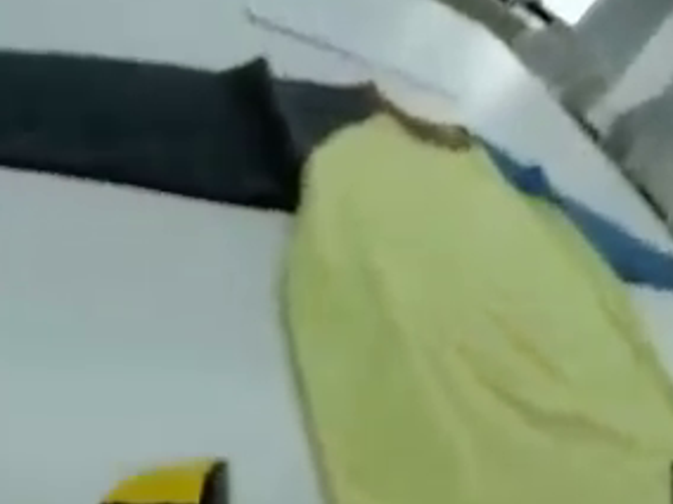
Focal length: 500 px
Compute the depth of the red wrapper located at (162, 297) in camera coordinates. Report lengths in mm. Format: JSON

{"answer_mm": null}

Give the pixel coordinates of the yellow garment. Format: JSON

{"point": [463, 386]}

